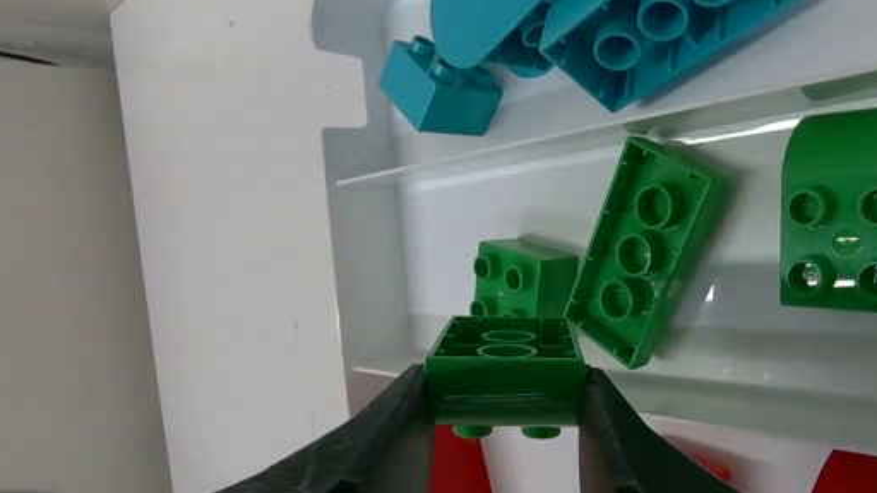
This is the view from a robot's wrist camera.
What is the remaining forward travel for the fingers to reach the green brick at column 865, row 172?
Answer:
0.033 metres.
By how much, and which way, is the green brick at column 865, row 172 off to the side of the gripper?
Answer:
0.078 metres right.
